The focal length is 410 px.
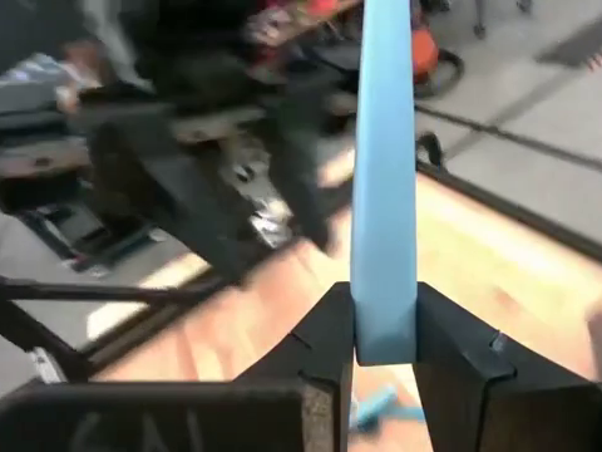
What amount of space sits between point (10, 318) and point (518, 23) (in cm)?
412.6

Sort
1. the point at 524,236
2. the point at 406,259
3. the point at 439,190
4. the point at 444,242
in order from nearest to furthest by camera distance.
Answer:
the point at 406,259 → the point at 524,236 → the point at 444,242 → the point at 439,190

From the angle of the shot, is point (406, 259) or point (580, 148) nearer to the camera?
point (406, 259)

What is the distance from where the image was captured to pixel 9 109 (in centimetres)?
14.9

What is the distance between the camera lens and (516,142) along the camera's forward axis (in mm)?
2188

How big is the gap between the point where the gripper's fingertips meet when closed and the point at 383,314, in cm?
1.8

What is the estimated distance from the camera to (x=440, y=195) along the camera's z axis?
0.733 meters

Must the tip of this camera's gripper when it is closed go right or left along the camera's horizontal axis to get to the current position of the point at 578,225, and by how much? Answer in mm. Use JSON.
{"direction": "right", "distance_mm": 1135}

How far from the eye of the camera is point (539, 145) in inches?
82.14

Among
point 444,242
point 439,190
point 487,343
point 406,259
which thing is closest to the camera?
point 487,343

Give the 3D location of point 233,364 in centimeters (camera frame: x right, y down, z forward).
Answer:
(-10.1, 21.3, 63.2)

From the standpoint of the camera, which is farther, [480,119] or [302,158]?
[480,119]

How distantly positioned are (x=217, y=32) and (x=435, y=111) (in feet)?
9.545

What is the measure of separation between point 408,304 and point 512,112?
9.094 ft

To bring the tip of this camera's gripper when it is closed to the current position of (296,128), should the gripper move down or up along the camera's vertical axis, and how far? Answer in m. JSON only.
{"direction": "up", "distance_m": 0.064}

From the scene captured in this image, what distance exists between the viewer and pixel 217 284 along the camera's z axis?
0.771 meters

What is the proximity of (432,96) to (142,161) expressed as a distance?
320.2 centimetres

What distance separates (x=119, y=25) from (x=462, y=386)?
0.195m

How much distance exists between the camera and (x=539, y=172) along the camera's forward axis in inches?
75.61

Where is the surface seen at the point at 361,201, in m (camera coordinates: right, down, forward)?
(0.014, -0.006, 0.095)

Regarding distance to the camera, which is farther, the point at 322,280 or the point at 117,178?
the point at 322,280

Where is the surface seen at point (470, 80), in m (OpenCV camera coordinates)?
(1.282, -1.092, 2.951)

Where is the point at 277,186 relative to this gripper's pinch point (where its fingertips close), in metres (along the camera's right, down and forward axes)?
(-0.032, -0.039, 0.096)

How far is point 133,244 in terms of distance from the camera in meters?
2.889

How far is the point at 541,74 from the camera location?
2.629 meters

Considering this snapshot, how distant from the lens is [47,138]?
0.161m

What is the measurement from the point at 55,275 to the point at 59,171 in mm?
3131
